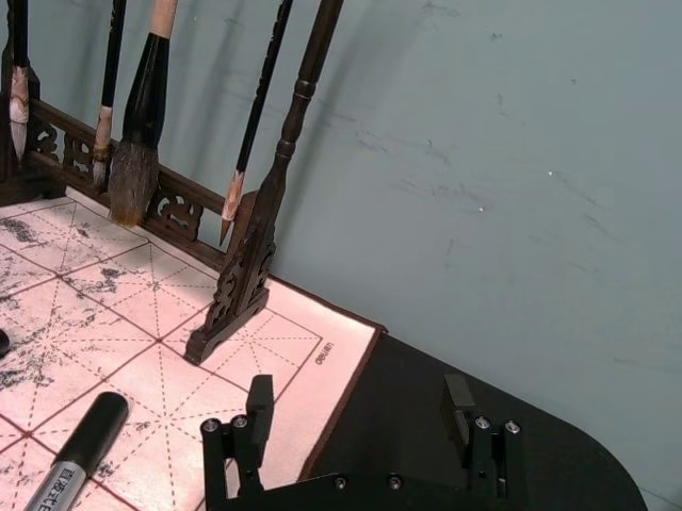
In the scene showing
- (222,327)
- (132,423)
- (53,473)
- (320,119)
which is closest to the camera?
(53,473)

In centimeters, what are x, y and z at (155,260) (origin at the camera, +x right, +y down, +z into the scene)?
(-17.1, 0.4, 38.9)

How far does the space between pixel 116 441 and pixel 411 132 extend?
0.312m

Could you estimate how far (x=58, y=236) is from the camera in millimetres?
368

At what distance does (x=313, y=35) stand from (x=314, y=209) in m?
0.186

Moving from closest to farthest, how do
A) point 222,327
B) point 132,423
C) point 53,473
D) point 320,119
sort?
point 53,473 → point 132,423 → point 222,327 → point 320,119

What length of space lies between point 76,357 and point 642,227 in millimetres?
434

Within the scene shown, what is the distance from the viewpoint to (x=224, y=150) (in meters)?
0.418

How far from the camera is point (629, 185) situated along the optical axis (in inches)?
13.11

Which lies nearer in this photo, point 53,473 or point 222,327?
point 53,473

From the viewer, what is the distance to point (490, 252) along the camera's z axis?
1.244ft

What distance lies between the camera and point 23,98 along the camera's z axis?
0.326 metres

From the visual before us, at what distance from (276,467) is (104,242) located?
0.263 meters

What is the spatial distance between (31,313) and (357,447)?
0.797ft

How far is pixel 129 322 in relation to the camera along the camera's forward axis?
0.313 meters

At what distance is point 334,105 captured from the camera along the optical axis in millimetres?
376

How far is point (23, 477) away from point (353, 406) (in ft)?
0.655

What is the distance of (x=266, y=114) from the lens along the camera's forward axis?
1.295 feet

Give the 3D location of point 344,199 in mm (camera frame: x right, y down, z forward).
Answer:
(6, -53, 399)

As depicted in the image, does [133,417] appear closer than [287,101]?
Yes

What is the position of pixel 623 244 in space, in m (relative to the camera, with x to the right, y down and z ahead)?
(0.238, -0.010, 0.348)

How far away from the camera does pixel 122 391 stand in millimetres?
263

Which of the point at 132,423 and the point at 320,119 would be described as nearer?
the point at 132,423
